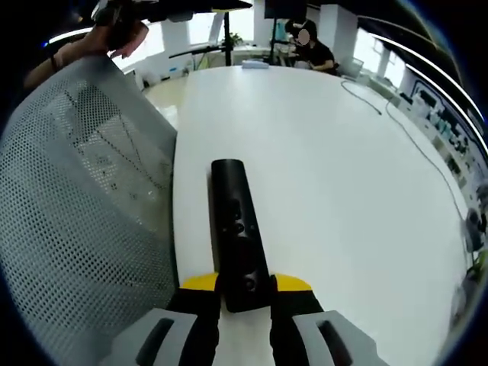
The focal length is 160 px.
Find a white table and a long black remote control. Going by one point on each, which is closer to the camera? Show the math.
White table: pixel (328, 152), depth ≈ 21.2 cm
Long black remote control: pixel (236, 221), depth ≈ 12.7 cm
Depths: 12.7 < 21.2
Closer to the camera: long black remote control
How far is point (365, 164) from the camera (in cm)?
20.4
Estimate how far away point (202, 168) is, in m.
0.191
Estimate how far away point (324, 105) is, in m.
0.320
